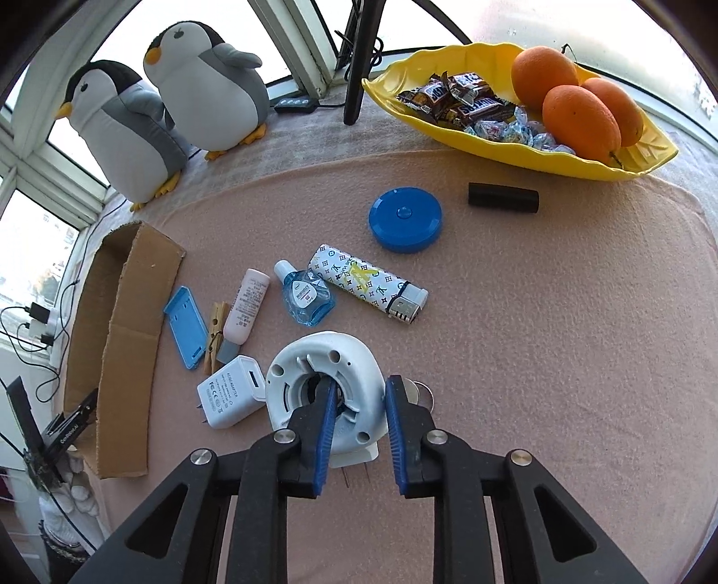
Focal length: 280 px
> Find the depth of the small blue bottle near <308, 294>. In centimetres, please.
17.2 cm.
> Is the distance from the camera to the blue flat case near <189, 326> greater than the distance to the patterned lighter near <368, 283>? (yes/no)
Yes.
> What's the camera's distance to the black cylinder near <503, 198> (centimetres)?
I'd estimate 16.0 cm.
